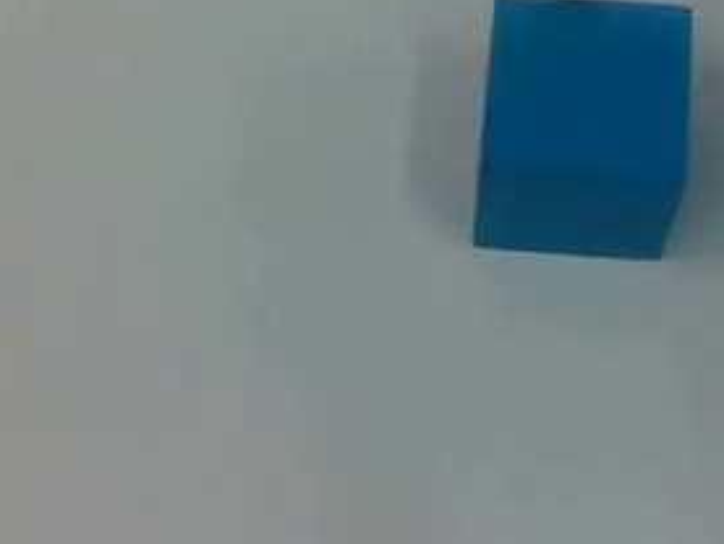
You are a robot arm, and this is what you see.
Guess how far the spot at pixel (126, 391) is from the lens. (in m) 0.404
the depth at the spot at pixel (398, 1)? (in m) 0.452
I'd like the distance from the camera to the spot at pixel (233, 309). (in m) 0.413
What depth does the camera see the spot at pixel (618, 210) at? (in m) 0.389
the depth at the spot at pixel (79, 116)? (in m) 0.439
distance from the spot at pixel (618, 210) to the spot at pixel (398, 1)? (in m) 0.102
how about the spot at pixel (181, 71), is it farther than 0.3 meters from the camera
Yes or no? yes
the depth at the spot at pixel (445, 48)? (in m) 0.445
